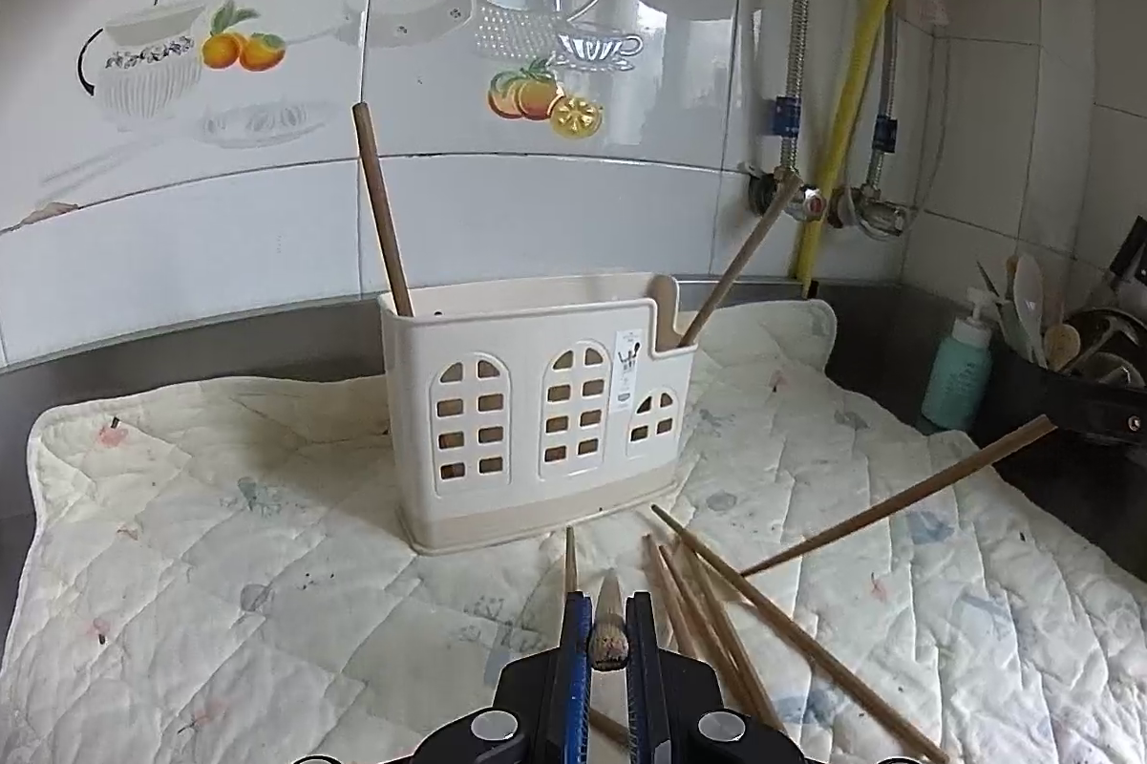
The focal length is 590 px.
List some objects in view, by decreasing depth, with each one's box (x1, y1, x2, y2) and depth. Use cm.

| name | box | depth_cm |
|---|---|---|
| teal pump bottle | [921, 287, 992, 430] | 55.1 |
| white spoon | [1011, 254, 1046, 367] | 49.7 |
| white plastic basket | [380, 274, 696, 552] | 31.7 |

